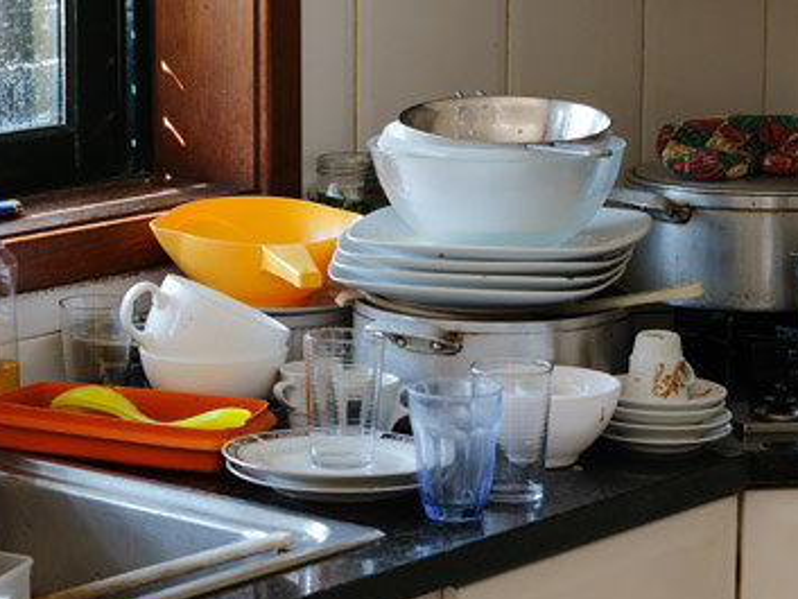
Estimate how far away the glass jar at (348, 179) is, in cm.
225.8
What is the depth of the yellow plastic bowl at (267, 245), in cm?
208.6
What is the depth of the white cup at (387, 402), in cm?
190.2
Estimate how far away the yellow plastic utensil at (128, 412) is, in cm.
184.1
